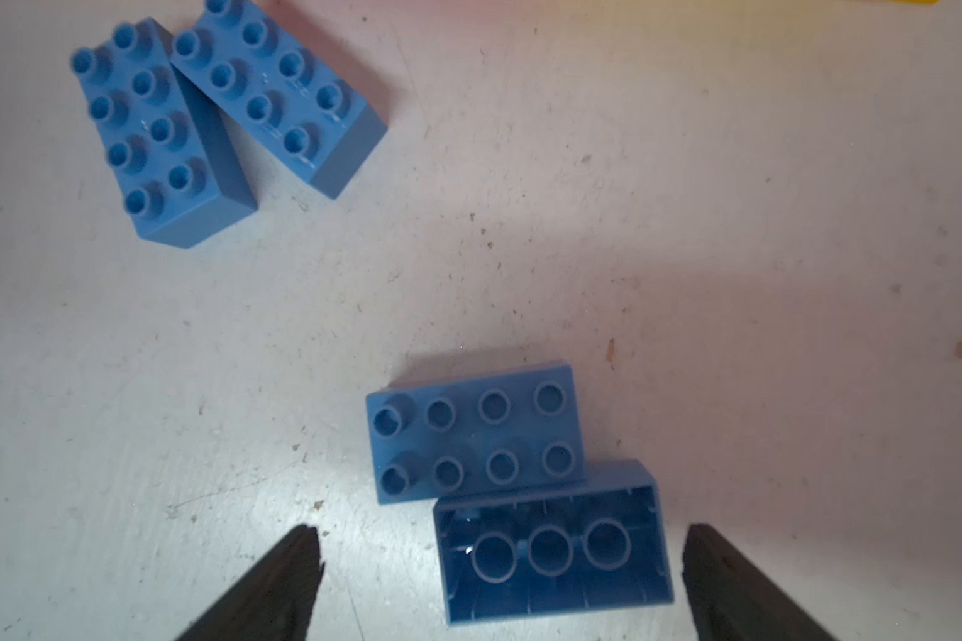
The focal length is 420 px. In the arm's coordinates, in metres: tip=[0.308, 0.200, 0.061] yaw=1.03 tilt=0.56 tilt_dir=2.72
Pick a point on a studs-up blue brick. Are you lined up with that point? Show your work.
Studs-up blue brick: at (474, 432)
Going straight down, the gripper lands at: (511, 505)
Error right in the image: about -0.011 m
Error up in the image: about 0.019 m
Image right, in the arm's axes = (cos(yaw), sin(yaw)) = (cos(1.03), sin(1.03)) = (0.515, 0.857)
Image up, in the arm's axes = (-sin(yaw), cos(yaw)) = (-0.857, 0.515)
Move = error right * image right + error up * image up = -0.011 * (0.515, 0.857) + 0.019 * (-0.857, 0.515) = (-0.022, 0.000) m
Target = tip + move = (0.308, 0.200) + (-0.022, 0.000) = (0.286, 0.200) m
Length of the move = sqrt((-0.022)^2 + 0.000^2) = 0.022 m
Lined up (within 0.02 m)? 0.022 >= 0.02, so no
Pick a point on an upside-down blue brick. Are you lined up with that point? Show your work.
Upside-down blue brick: at (552, 553)
Going straight down, the gripper lands at: (511, 505)
Error right in the image: about 0.011 m
Error up in the image: about -0.013 m
Image right, in the arm's axes = (cos(yaw), sin(yaw)) = (cos(1.03), sin(1.03)) = (0.515, 0.857)
Image up, in the arm's axes = (-sin(yaw), cos(yaw)) = (-0.857, 0.515)
Move = error right * image right + error up * image up = 0.011 * (0.515, 0.857) + (-0.013) * (-0.857, 0.515) = (0.017, 0.003) m
Target = tip + move = (0.308, 0.200) + (0.017, 0.003) = (0.325, 0.203) m
Length of the move = sqrt(0.017^2 + 0.003^2) = 0.017 m
Lined up (within 0.02 m)? 0.017 < 0.02, so yes
